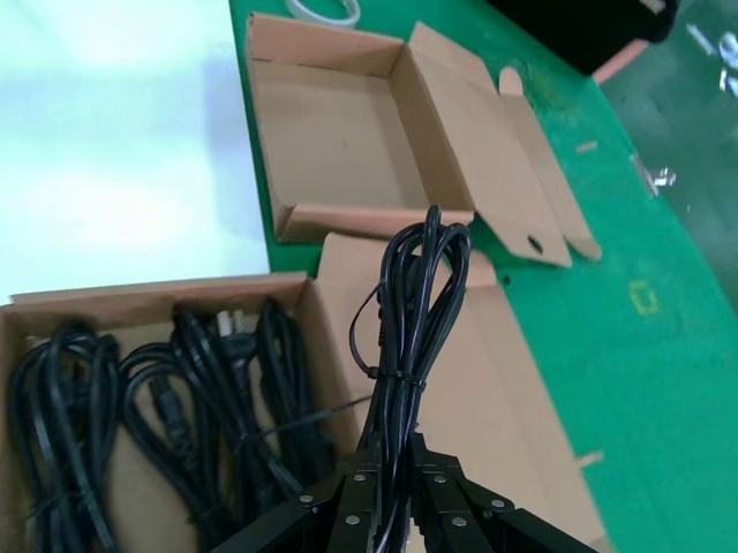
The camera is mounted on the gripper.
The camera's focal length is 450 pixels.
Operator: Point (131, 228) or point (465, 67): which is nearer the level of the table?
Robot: point (131, 228)
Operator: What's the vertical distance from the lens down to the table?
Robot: 342 mm
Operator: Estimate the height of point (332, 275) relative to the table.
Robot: 51 mm
